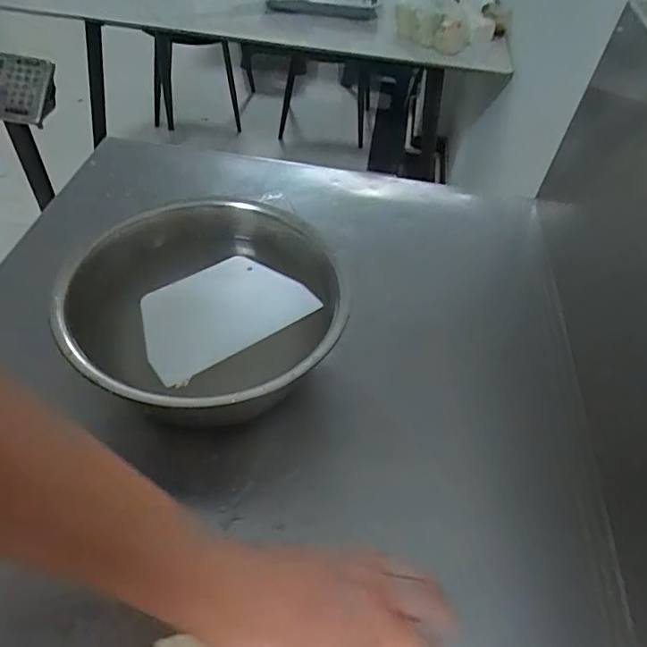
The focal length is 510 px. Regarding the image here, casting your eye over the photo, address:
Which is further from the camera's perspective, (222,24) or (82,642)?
(222,24)

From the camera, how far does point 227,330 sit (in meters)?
0.652

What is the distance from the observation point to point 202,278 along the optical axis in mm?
607

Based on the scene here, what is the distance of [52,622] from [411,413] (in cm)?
45.2

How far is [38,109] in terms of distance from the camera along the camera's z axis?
1288mm

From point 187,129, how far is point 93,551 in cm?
270.3

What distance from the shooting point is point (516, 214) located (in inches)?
32.70

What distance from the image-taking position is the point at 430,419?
61.5 centimetres

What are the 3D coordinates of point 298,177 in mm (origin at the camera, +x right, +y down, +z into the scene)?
(-43, -247, 869)

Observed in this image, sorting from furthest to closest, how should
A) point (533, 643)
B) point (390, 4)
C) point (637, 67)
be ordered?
1. point (390, 4)
2. point (637, 67)
3. point (533, 643)

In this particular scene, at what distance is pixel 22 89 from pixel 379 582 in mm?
1415

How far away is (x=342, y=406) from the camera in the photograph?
1.944 feet

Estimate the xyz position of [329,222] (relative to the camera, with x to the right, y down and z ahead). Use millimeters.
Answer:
(9, -154, 789)

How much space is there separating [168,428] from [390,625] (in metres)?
0.308

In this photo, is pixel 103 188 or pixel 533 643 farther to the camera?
pixel 103 188

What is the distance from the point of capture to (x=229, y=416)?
0.540 metres

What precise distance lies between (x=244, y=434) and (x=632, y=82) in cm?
73.4

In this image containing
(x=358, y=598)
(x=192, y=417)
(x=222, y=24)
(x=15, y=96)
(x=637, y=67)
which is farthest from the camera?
(x=222, y=24)

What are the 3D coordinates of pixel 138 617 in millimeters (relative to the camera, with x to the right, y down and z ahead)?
(-203, 324, 565)

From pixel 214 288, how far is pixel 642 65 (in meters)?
0.672

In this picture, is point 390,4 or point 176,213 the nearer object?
point 176,213

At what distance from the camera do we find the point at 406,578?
0.340 metres

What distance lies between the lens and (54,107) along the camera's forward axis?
1.288m
